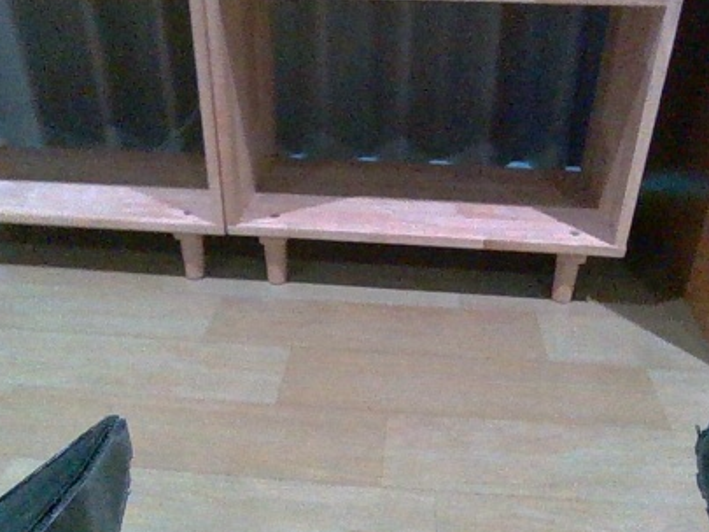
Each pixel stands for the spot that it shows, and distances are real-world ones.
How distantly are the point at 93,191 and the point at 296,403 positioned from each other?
58.4 cm

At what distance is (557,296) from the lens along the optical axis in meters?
1.09

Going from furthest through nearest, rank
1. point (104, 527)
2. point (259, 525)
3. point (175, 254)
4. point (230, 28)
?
point (175, 254) → point (230, 28) → point (259, 525) → point (104, 527)

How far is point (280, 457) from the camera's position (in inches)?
32.09

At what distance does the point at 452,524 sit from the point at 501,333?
1.179 ft

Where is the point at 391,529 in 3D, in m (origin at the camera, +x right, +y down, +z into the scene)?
(0.039, 0.278, 0.725)

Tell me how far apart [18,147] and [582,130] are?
1.10 meters

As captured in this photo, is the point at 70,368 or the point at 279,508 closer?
the point at 279,508

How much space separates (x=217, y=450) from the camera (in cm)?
82.4

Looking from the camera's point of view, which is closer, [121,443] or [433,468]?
[121,443]

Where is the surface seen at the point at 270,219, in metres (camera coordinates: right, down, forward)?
(-0.136, -0.074, 1.132)

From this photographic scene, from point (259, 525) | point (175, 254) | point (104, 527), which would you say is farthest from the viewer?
point (175, 254)

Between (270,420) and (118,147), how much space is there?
0.76 metres

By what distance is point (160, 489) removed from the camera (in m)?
0.77

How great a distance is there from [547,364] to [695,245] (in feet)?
0.99

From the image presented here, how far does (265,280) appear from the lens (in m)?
1.15

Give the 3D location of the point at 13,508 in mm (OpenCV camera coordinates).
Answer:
(-39, 28, 78)

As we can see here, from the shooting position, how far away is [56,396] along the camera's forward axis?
908mm

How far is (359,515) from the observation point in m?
0.74

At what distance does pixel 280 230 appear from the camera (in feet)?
3.62

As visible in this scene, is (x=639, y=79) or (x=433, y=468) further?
(x=639, y=79)

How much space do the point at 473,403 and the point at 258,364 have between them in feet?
0.98

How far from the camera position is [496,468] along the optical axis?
2.623ft
